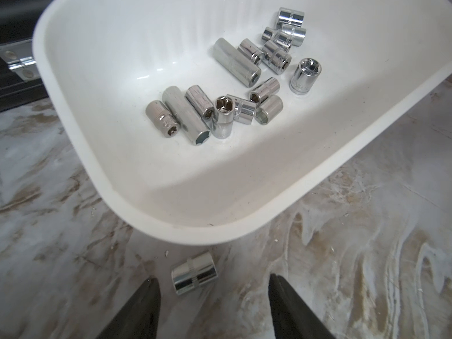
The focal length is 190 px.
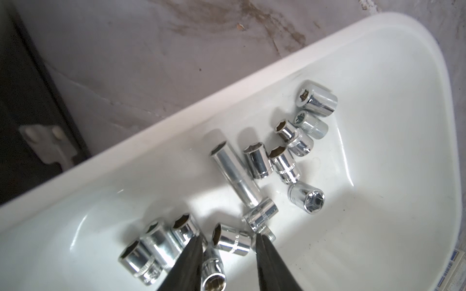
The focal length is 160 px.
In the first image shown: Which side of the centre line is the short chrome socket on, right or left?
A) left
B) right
B)
